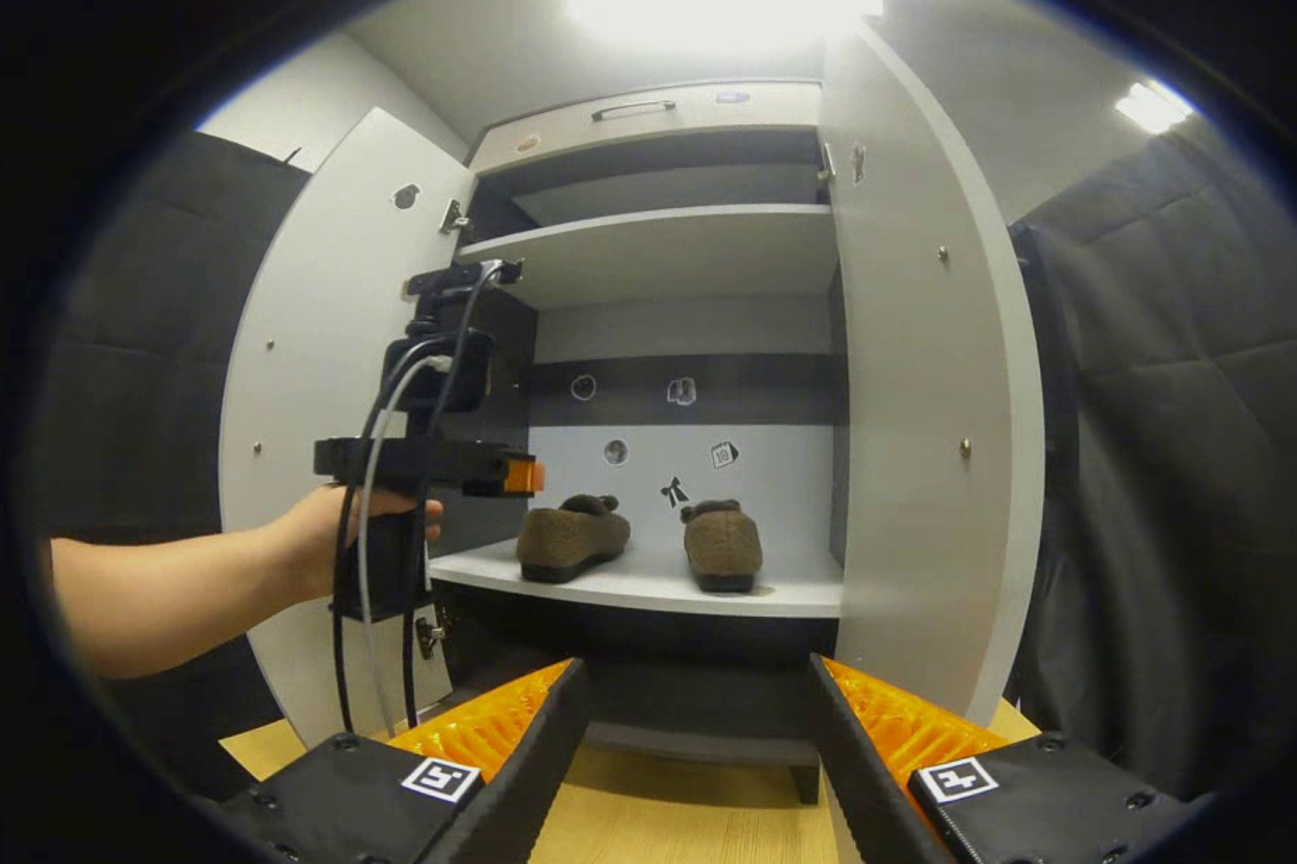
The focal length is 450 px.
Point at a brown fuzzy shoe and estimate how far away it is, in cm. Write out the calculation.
Pixel: (726, 555)
Edges: (688, 554), (760, 539)
Span in pixels = sqrt((760 - 688)**2 + (554 - 539)**2) = 74 px
True span ~ 7.1 cm
Distance = focal length * true span / span in pixels = 450 * 7.1 / 74 = 43.2 cm
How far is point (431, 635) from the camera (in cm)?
41.2
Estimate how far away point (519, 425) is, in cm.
67.5
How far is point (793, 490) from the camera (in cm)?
65.4
